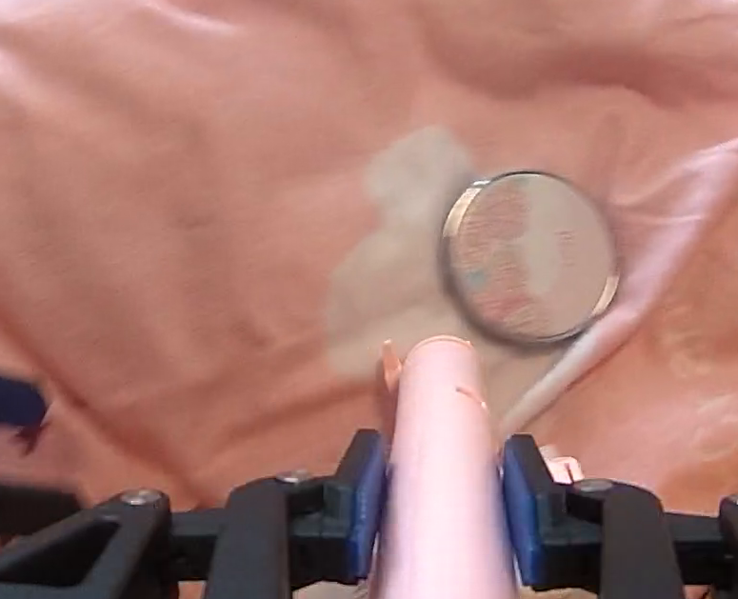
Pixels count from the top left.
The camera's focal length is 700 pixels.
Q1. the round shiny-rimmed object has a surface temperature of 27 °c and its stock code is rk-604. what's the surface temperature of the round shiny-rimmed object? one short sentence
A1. its surface temperature is 27 °c.

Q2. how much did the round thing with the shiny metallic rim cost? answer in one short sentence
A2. i can't tell its price from a photo.

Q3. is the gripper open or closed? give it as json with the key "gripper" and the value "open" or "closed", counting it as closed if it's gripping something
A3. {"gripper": "closed"}

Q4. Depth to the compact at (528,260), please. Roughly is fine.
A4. 284 millimeters

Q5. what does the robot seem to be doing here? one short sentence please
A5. it seems to be picking up or moving a pink tube-shaped object over some pinkish fabric.

